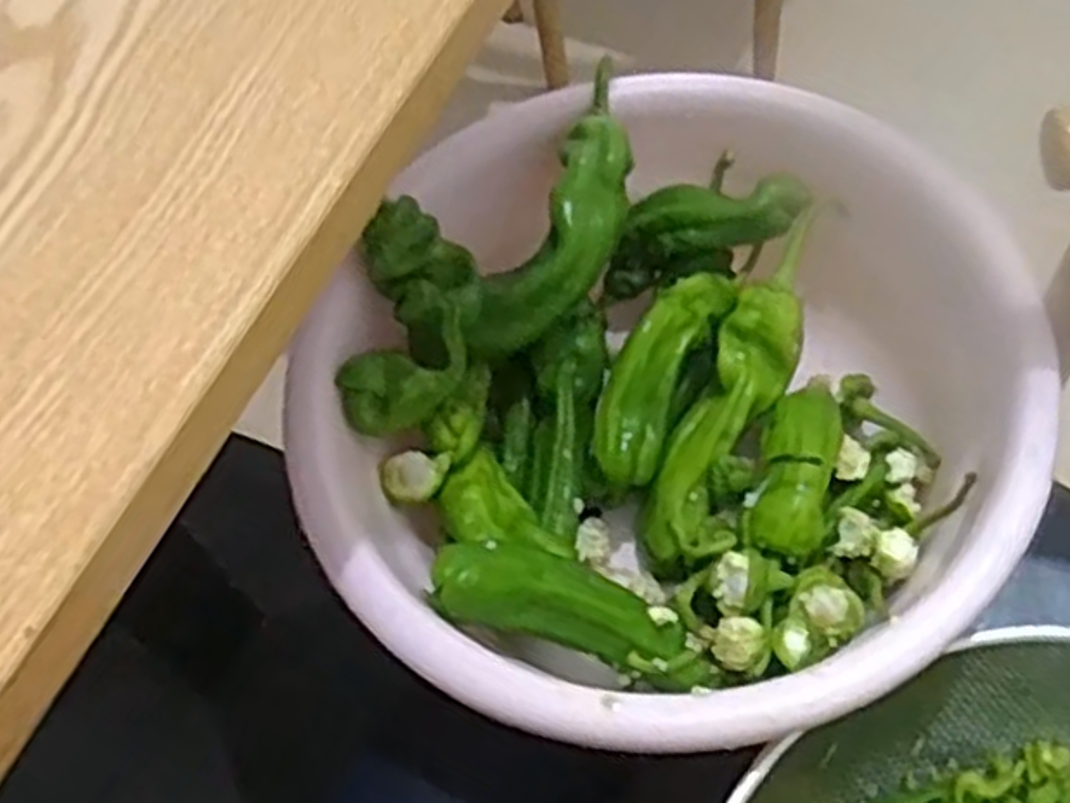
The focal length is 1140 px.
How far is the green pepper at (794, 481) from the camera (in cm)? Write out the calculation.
Edges: (813, 381), (785, 559)
Real span: about 8.7 cm
Apparent span = sqrt((813 - 785)^2 + (559 - 381)^2) = 180 px
Distance from the camera = focal length * real span / apparent span = 1140 * 8.7 / 180 = 55.1 cm
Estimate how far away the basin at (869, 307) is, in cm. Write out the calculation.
Edges: (281, 418), (1060, 418)
Real span: about 38.2 cm
Apparent span = 1060 - 281 = 779 px
Distance from the camera = focal length * real span / apparent span = 1140 * 38.2 / 779 = 55.9 cm
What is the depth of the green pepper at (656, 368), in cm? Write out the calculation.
Edges: (706, 273), (607, 483)
Real span: about 11.8 cm
Apparent span = sqrt((706 - 607)^2 + (483 - 273)^2) = 232 px
Distance from the camera = focal length * real span / apparent span = 1140 * 11.8 / 232 = 58.0 cm
